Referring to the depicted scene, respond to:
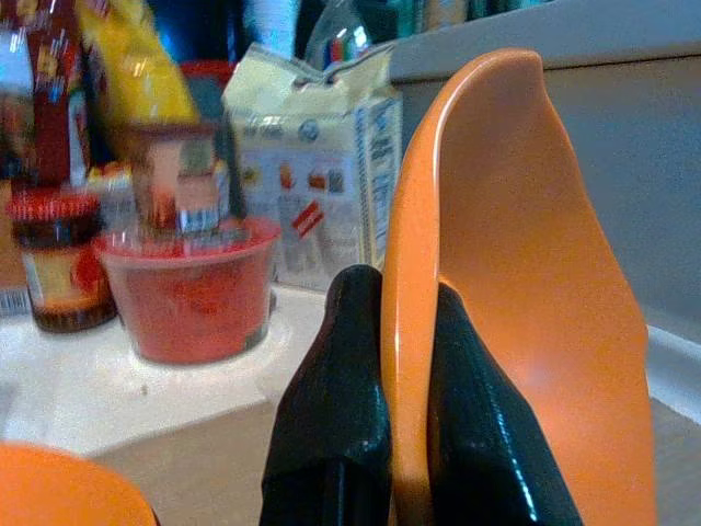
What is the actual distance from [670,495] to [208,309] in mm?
271

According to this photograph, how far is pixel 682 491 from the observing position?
0.198 m

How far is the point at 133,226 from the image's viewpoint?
36.9cm

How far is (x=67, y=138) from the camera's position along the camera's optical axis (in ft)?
1.176

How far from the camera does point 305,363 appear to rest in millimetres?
67

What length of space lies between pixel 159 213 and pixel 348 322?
0.973 feet

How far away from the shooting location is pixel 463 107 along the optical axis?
0.102 metres

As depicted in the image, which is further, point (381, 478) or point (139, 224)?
point (139, 224)

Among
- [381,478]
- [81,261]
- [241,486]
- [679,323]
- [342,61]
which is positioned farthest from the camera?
[342,61]

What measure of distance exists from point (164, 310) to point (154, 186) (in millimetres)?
91

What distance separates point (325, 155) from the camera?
367mm

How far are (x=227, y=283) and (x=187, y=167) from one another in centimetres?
9.1

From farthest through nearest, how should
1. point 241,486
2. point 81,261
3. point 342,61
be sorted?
point 342,61 > point 81,261 > point 241,486

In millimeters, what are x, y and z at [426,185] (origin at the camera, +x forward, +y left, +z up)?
(77, -13, 13)

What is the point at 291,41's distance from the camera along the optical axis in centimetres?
50.7

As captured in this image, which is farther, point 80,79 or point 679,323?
point 80,79

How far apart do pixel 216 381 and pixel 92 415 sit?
0.242ft

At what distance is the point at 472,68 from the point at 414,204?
0.043 metres

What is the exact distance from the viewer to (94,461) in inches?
8.92

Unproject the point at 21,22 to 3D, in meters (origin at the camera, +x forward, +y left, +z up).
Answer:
(0.329, 0.246, 0.177)

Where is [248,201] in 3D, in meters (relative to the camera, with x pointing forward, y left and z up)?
(0.423, 0.101, 0.057)

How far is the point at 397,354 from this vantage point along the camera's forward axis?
64 mm

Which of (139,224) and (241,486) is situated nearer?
(241,486)
